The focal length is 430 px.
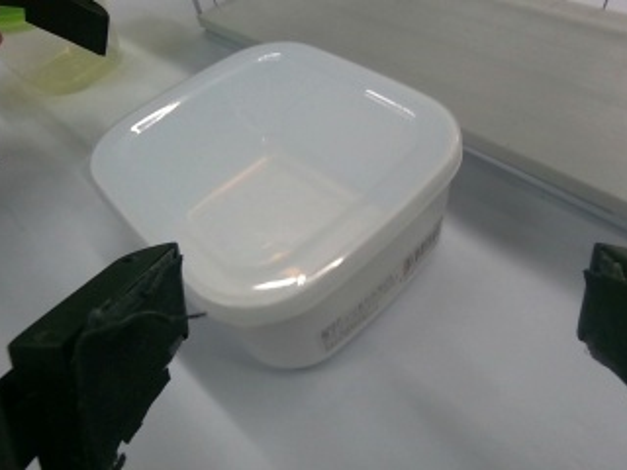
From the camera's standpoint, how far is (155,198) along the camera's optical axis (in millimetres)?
156

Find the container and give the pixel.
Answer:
(273, 185)

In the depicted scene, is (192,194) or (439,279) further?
(439,279)

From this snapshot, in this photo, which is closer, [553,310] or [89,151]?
[553,310]

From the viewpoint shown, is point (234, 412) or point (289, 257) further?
point (234, 412)

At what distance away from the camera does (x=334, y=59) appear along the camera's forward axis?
187mm

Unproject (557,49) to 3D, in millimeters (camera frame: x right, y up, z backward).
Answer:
(147, 112, -245)

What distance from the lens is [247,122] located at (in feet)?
0.58

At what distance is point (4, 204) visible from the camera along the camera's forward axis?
0.27m

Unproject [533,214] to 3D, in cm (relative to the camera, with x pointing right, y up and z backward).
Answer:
(10.6, 1.0, -19.7)

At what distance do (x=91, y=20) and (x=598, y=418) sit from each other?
0.935ft

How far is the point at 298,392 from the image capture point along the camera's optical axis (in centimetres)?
16.8

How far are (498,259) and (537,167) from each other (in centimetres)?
5.1

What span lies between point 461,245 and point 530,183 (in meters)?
0.05

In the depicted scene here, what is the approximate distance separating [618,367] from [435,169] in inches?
3.27

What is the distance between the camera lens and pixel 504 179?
212mm

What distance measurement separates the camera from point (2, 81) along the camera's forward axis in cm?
36.0

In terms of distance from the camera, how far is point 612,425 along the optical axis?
141 mm
